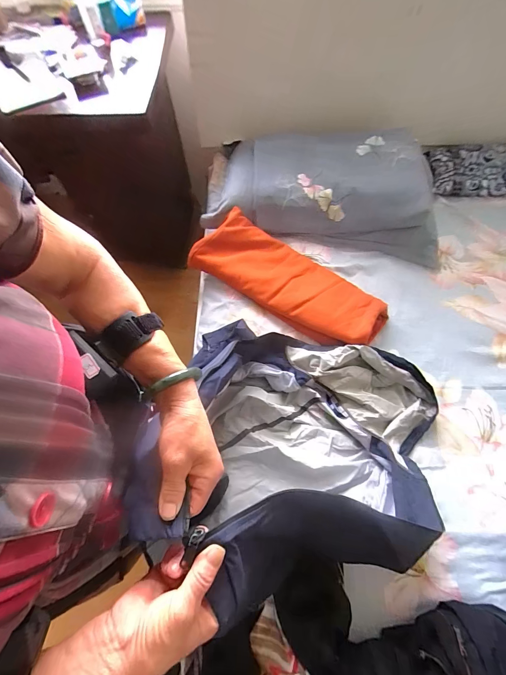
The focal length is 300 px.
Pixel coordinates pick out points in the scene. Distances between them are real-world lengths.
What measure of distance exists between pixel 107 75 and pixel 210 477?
3.705ft

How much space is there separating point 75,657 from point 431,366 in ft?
2.663

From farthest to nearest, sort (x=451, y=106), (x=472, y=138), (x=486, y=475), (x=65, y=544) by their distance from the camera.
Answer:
(x=472, y=138), (x=451, y=106), (x=486, y=475), (x=65, y=544)

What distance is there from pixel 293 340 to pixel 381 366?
21.3 cm

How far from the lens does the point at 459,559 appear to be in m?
0.578

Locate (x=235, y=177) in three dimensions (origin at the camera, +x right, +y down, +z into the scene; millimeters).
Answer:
(-57, -508, 959)

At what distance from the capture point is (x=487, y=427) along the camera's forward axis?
704mm

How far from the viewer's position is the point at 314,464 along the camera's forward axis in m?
0.625

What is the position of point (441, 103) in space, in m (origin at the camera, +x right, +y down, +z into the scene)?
(0.705, -0.875, 1.131)

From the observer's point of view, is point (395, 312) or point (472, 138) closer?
point (395, 312)

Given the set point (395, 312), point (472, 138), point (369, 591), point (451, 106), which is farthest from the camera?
point (472, 138)

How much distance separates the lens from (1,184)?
190 millimetres

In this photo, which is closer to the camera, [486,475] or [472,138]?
[486,475]

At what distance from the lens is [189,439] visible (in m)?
0.292

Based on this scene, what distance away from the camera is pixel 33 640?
0.220m

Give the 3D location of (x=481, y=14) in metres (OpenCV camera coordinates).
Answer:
(0.589, -0.834, 0.780)

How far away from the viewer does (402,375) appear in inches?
27.97

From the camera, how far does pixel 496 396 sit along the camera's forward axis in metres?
0.736

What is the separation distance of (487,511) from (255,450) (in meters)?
0.482

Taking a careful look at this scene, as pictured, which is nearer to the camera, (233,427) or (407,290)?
(233,427)

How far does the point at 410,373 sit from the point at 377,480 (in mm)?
251

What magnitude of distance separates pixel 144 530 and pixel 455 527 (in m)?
0.625

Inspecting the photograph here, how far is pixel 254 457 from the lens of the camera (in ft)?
2.081
